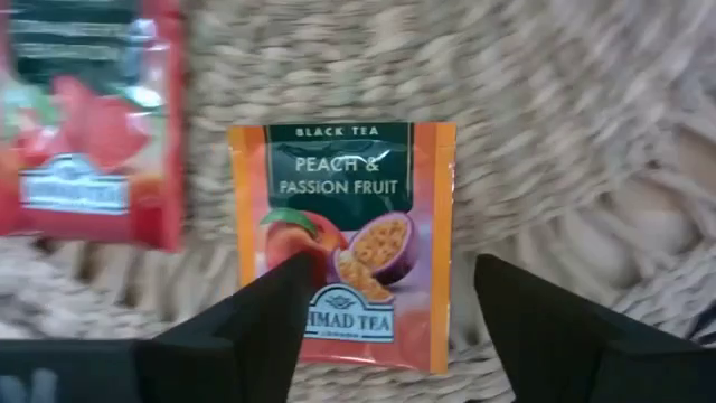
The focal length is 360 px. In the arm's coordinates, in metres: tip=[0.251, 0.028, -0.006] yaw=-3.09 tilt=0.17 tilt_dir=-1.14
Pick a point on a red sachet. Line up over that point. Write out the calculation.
Red sachet: at (91, 123)
Where the gripper would land: (394, 265)
Error right in the picture ≈ -0.094 m
Error up in the picture ≈ 0.041 m
Picture right, in the arm's axes = (cos(yaw), sin(yaw)) = (cos(-3.09), sin(-3.09)) = (-0.999, -0.052)
Picture up, in the arm's axes = (-sin(yaw), cos(yaw)) = (0.052, -0.999)
Move = error right × picture right + error up × picture up = -0.094 × (-0.999, -0.052) + 0.041 × (0.052, -0.999) = (0.096, -0.036) m
Goal = tip + move = (0.251, 0.028) + (0.096, -0.036) = (0.347, -0.008) m
Length of the move = √(0.096² + (-0.036)²) = 0.103 m
Lined up before moving (within 0.02 m)? 0.103 ≥ 0.02, so no
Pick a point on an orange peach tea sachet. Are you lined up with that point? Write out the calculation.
Orange peach tea sachet: at (342, 242)
Where the gripper would land: (394, 265)
Error right in the picture ≈ -0.016 m
Error up in the picture ≈ 0.008 m
Picture right, in the arm's axes = (cos(yaw), sin(yaw)) = (cos(-3.09), sin(-3.09)) = (-0.999, -0.052)
Picture up, in the arm's axes = (-sin(yaw), cos(yaw)) = (0.052, -0.999)
Move = error right × picture right + error up × picture up = -0.016 × (-0.999, -0.052) + 0.008 × (0.052, -0.999) = (0.016, -0.007) m
Goal = tip + move = (0.251, 0.028) + (0.016, -0.007) = (0.267, 0.021) m
Length of the move = √(0.016² + (-0.007)²) = 0.017 m
Lined up (within 0.02 m)? 0.017 < 0.02, so yes
